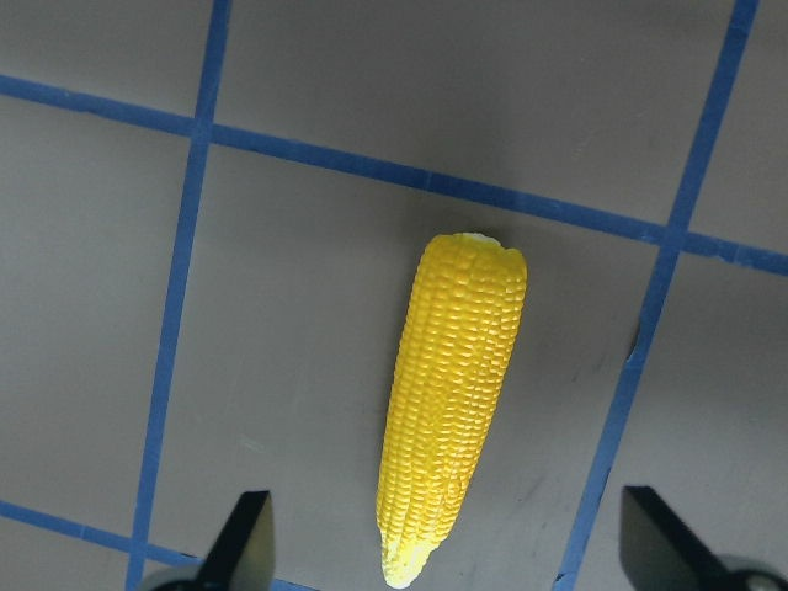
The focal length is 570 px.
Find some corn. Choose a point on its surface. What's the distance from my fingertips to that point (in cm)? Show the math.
Where the fingertips would meet: pixel (441, 501), depth ≈ 16.0 cm
Corn: pixel (469, 286), depth ≈ 23.7 cm
Ahead = object depth - fingertip depth = 23.7 - 16.0 = 7.7 cm
Right of the fingertips ≈ 1.7 cm
Down from the fingertips ≈ -6.2 cm
Total distance = sqrt(ahead^2 + right^2 + down^2) = sqrt(7.7^2 + 1.7^2 + (-6.2)^2) = 10.0 cm
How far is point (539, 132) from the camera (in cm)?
26.9
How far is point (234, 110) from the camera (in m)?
0.280
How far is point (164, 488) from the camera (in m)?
0.319
